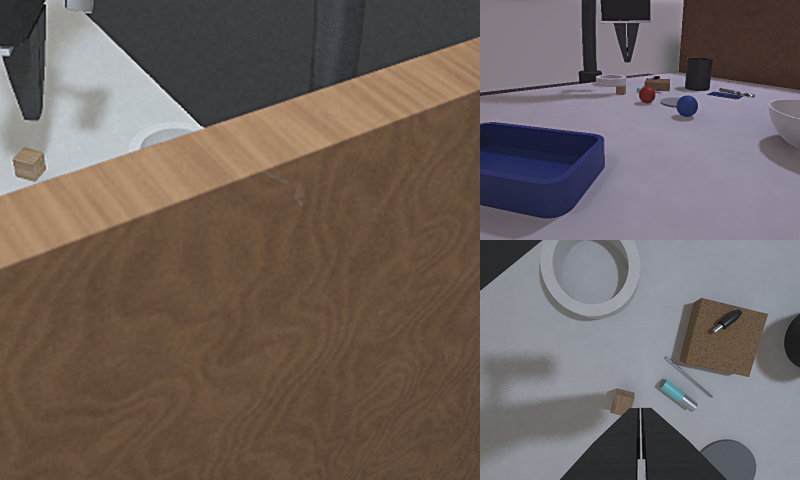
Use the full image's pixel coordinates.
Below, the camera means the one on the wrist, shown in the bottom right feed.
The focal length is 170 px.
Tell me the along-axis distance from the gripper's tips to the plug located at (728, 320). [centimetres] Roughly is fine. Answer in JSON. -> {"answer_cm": 5}
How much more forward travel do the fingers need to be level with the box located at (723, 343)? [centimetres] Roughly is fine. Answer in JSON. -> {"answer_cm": 6}
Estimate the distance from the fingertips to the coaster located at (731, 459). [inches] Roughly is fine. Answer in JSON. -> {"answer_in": 7}
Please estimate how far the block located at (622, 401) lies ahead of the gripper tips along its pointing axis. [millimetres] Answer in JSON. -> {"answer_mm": 61}
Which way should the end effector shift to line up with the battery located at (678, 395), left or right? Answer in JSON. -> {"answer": "right"}
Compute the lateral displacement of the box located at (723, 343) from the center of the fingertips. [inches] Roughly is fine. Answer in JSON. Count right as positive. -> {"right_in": 4}
